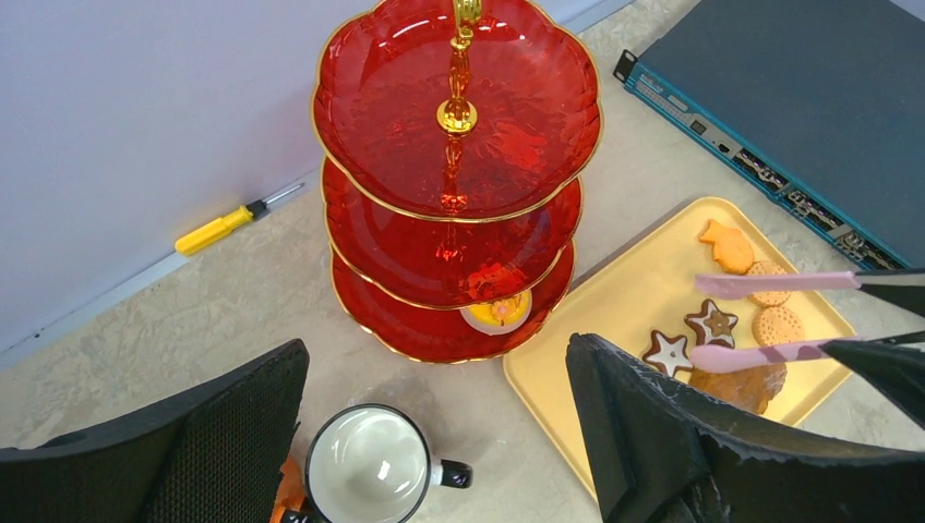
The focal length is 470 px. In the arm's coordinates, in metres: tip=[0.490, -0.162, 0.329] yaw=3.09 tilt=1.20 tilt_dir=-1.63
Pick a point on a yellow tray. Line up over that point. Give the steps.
Yellow tray: at (637, 299)
Spot straight below the gripper: (456, 411)
Error right in the picture ≈ 0.182 m
Error up in the picture ≈ 0.108 m
Picture right, in the arm's axes = (cos(yaw), sin(yaw)) = (cos(3.09), sin(3.09)) = (-0.999, 0.052)
Picture up, in the arm's axes = (-sin(yaw), cos(yaw)) = (-0.052, -0.999)
Move = error right * picture right + error up * picture up = 0.182 * (-0.999, 0.052) + 0.108 * (-0.052, -0.999) = (-0.187, -0.098) m
Target = tip + move = (0.490, -0.162) + (-0.187, -0.098) = (0.303, -0.260) m
Length of the move = sqrt((-0.187)^2 + (-0.098)^2) = 0.211 m
Already lined up (within 0.02 m)? 0.211 >= 0.02, so no
